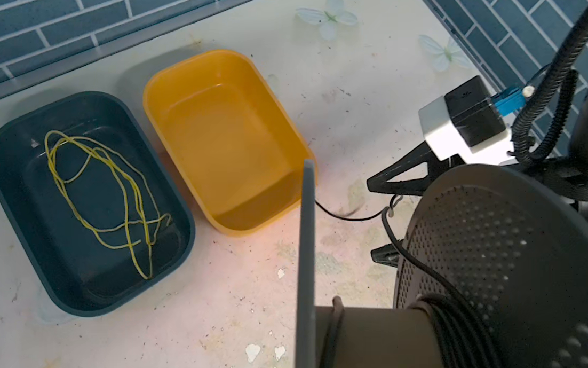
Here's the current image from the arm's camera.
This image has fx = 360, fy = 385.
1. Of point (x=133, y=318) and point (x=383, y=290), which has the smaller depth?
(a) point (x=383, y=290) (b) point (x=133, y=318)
(b)
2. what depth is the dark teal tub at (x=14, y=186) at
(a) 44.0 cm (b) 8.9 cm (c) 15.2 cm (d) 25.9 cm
(a)
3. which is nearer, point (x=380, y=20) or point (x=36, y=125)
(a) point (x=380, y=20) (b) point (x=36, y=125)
(b)
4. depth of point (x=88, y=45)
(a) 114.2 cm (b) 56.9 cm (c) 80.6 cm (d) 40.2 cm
(b)
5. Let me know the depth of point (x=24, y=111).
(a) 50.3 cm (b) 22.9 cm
(a)
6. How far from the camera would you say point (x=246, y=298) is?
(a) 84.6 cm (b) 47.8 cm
(b)
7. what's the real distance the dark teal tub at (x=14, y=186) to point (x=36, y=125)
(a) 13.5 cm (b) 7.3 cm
(b)
